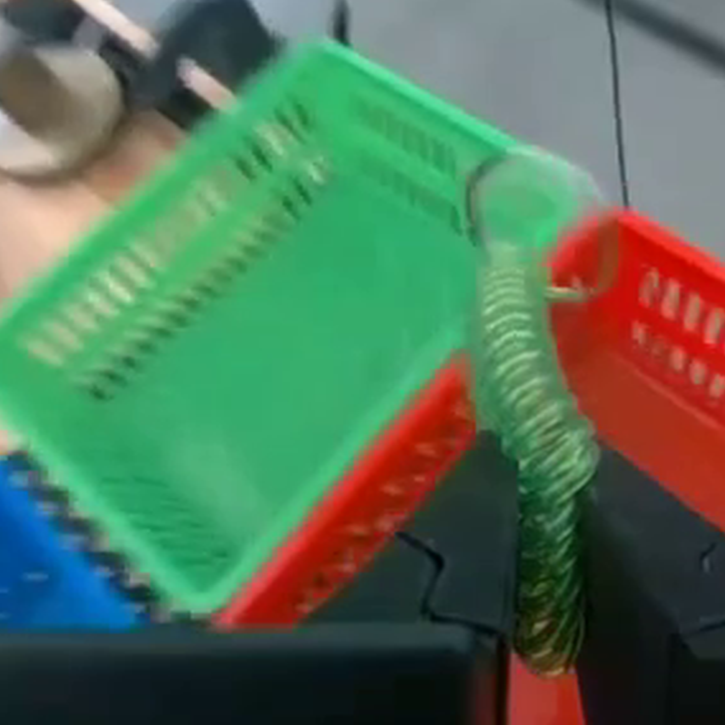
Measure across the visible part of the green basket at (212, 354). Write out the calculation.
Physical span ≈ 15.1 cm
Edges: (68, 495), (480, 123)
Span in the image = √((480 - 68)² + (495 - 123)²) = 555 px
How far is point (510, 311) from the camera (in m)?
0.11
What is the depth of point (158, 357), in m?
0.28
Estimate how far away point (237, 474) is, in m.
0.26
